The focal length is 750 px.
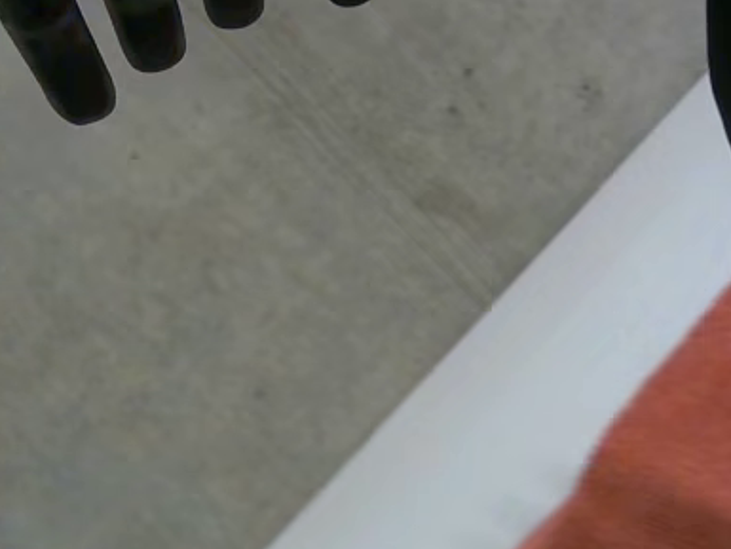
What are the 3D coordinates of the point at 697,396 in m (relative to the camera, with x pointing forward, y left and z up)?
(0.329, -0.148, -0.054)

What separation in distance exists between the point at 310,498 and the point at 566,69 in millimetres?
467

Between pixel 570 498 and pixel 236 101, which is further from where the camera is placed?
pixel 236 101

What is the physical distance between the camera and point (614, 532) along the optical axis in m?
0.300

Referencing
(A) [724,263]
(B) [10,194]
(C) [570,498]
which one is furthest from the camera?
(B) [10,194]

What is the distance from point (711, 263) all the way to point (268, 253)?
370mm

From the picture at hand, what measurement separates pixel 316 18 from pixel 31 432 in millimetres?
433

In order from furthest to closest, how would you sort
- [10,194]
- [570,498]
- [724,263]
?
[10,194] → [724,263] → [570,498]

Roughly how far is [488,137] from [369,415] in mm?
280

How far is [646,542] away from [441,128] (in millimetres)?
473

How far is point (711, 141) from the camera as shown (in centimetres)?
56.6

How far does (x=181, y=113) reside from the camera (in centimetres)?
64.5

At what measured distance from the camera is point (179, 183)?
0.644 meters

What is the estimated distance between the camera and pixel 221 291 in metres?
0.650

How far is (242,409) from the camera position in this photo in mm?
652

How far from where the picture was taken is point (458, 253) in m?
0.692

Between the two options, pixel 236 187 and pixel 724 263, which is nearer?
pixel 724 263

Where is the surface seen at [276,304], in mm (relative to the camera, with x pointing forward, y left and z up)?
(659, 79, -27)

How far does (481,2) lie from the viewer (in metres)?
0.698

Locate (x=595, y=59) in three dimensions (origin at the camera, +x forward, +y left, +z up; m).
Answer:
(0.720, -0.222, 0.207)

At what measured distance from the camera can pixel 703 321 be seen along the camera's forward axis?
372 mm

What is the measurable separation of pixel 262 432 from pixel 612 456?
1.236ft

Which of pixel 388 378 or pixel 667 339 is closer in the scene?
pixel 667 339
